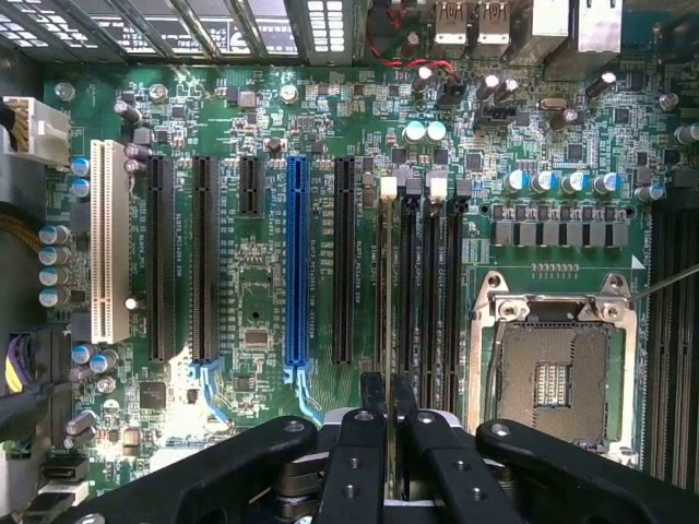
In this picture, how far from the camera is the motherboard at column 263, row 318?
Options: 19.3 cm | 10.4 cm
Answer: 19.3 cm
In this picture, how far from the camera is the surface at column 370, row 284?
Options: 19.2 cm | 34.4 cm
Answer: 19.2 cm
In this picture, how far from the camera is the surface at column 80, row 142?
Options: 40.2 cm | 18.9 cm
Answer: 18.9 cm
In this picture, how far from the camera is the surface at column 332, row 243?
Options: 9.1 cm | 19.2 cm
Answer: 19.2 cm
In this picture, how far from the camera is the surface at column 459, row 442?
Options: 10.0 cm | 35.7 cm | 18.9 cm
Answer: 10.0 cm
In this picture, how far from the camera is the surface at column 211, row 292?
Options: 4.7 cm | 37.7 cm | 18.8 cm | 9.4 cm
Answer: 18.8 cm
